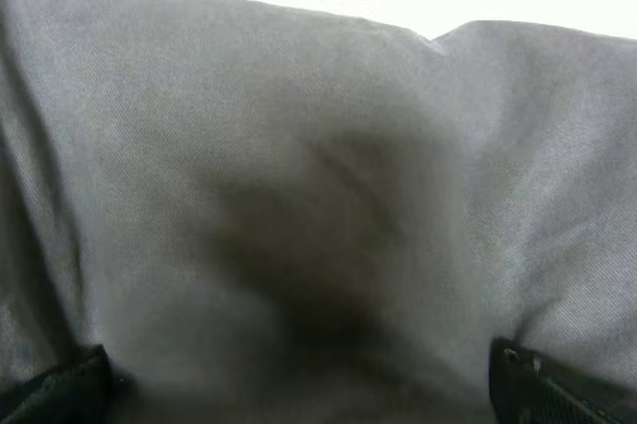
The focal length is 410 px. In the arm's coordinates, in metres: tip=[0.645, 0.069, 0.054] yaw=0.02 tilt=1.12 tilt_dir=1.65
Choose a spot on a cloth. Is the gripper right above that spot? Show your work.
Cloth: at (272, 196)
Going straight down, the gripper lands at: (299, 375)
Offset right in the picture: about -0.005 m
Offset up in the picture: about 0.038 m
Picture right, in the arm's axes = (cos(yaw), sin(yaw)) = (cos(0.02), sin(0.02)) = (1.000, 0.020)
Picture up, in the arm's axes = (-sin(yaw), cos(yaw)) = (-0.020, 1.000)
Move = offset right * picture right + offset up * picture up = -0.005 * (1.000, 0.020) + 0.038 * (-0.020, 1.000) = (-0.006, 0.038) m
New position = tip + move = (0.645, 0.069) + (-0.006, 0.038) = (0.639, 0.107) m
Distance to move = sqrt((-0.006)^2 + 0.038^2) = 0.038 m
Lined up (within 0.02 m)? 0.038 >= 0.02, so no
